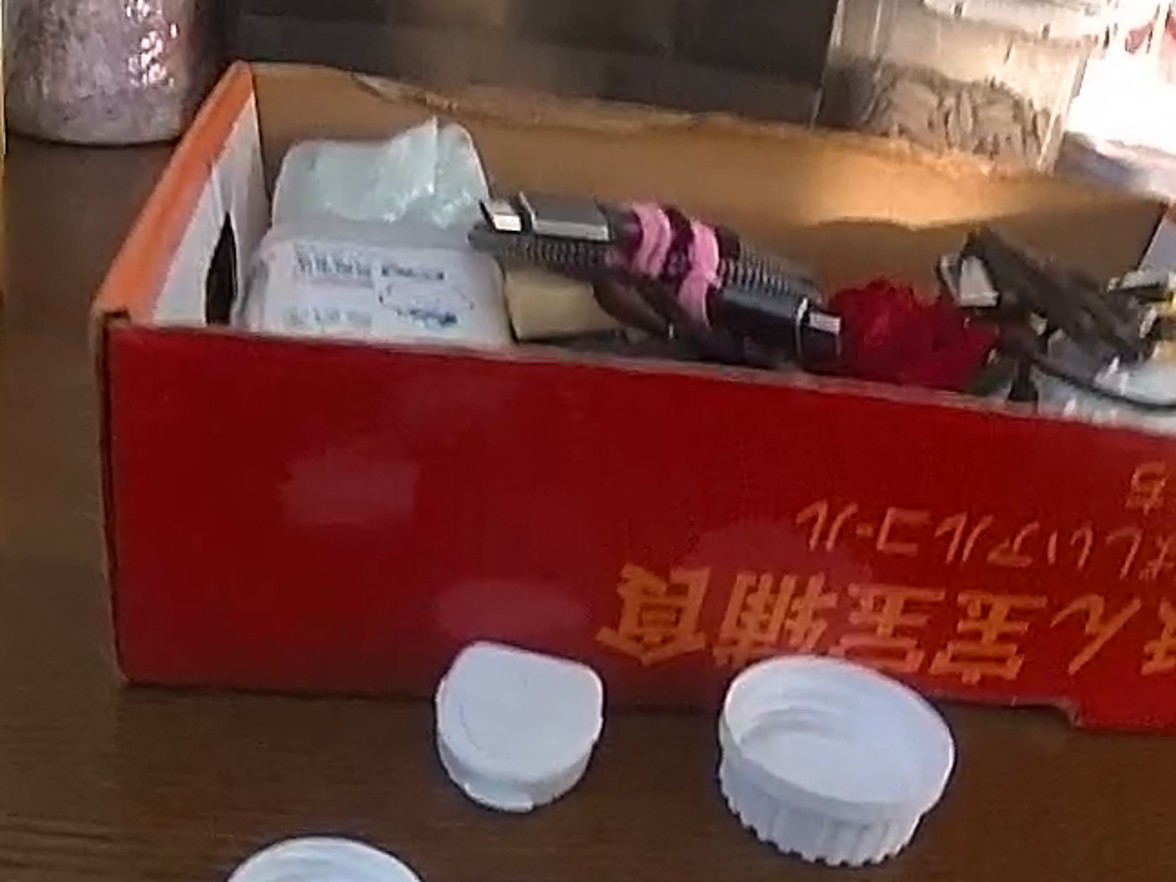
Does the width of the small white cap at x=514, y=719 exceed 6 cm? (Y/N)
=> N.
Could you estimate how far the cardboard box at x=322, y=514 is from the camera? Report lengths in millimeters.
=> 220 mm.
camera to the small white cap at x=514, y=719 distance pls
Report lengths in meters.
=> 0.226 m.
